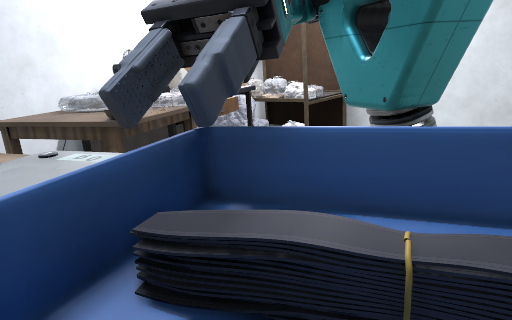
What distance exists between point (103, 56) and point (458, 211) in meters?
2.282

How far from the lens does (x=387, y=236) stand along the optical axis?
123 millimetres

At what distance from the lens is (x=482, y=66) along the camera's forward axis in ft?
9.837

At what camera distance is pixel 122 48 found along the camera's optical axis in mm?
2276

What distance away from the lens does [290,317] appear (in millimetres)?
129

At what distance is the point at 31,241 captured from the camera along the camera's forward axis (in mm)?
136

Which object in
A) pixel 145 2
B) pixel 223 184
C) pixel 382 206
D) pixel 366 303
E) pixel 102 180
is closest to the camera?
pixel 366 303

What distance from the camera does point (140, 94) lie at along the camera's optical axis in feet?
0.736

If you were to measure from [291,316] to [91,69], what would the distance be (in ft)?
7.317

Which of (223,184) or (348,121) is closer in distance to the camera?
(223,184)

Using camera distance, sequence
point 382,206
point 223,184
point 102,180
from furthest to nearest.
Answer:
point 223,184 → point 382,206 → point 102,180

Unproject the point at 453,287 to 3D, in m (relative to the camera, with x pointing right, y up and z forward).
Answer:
(0.058, -0.038, 0.106)

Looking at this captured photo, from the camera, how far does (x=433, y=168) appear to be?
7.80 inches

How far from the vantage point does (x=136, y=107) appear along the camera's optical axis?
0.221 meters

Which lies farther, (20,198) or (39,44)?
(39,44)

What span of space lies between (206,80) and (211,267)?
97 millimetres

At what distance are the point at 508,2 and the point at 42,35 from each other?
327.4cm

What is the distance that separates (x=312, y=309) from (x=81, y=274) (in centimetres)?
10.2

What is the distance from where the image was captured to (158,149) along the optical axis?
0.204 metres

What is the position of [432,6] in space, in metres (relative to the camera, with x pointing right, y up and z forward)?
(0.235, 0.205, 0.479)

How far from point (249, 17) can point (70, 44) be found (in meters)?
2.035

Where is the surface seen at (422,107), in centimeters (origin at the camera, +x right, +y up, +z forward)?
(29.3, 9.2, 63.2)

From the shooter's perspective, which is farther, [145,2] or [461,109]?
[461,109]
